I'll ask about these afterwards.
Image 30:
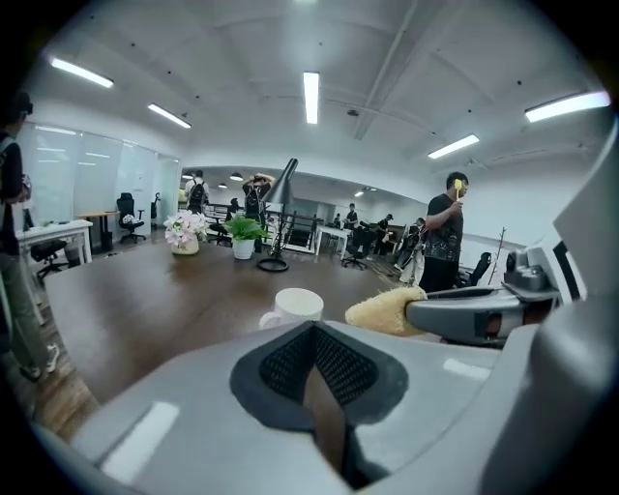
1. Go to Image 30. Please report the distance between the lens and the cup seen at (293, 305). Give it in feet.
0.7 ft.
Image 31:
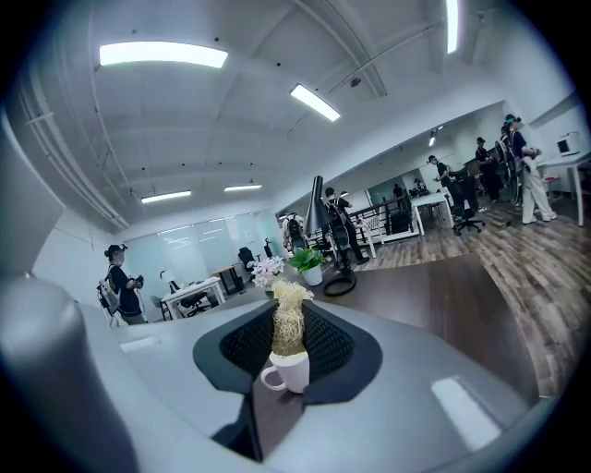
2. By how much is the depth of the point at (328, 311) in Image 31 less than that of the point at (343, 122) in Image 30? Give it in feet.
8.9 ft.
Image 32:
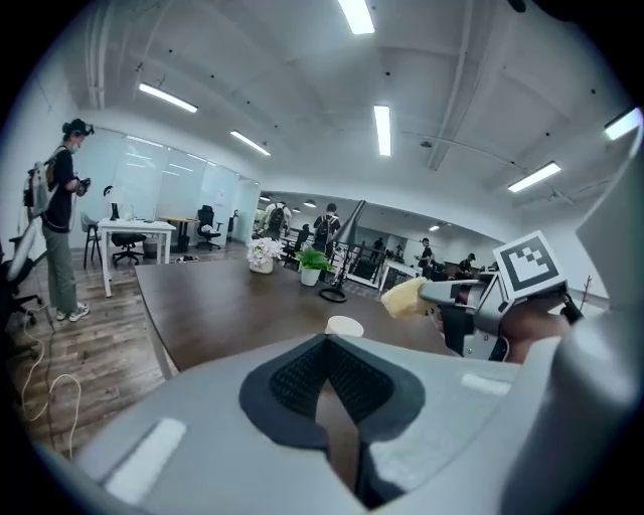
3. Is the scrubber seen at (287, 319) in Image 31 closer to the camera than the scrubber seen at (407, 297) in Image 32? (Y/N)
Y.
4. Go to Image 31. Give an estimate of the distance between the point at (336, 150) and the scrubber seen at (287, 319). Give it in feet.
13.1 ft.
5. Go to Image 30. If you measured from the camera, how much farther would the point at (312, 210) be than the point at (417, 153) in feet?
5.7 ft.
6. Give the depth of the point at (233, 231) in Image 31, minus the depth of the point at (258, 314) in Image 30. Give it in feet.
14.2 ft.
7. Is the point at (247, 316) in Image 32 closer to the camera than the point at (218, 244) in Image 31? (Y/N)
Y.
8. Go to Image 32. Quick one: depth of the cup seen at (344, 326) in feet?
1.0 ft.
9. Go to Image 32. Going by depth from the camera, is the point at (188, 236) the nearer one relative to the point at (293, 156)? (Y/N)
Y.
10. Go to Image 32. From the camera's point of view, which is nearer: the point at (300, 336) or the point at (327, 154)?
The point at (300, 336).
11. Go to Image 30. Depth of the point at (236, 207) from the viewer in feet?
11.0 ft.
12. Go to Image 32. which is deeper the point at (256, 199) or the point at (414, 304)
The point at (256, 199).
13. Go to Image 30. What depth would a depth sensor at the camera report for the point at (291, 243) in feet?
14.0 ft.
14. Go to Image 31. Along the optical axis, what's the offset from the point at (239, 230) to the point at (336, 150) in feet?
-5.2 ft.
